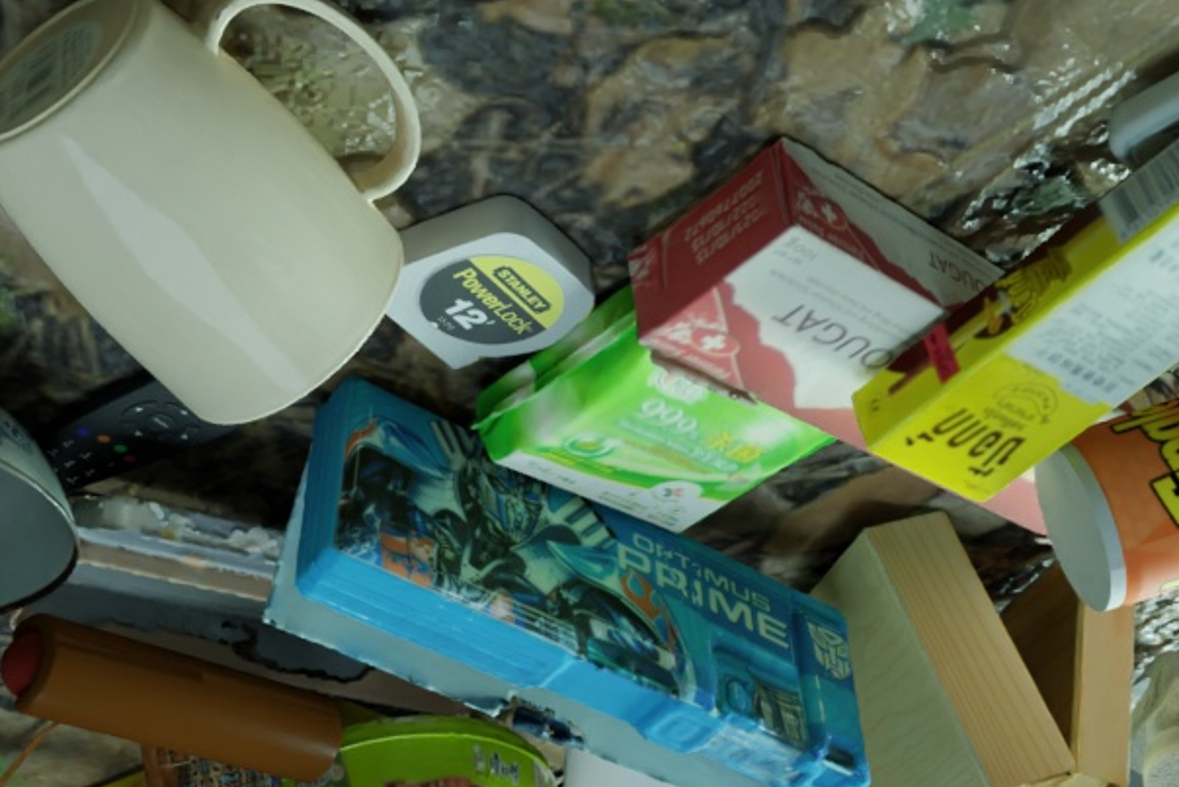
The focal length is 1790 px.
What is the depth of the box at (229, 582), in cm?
73.2
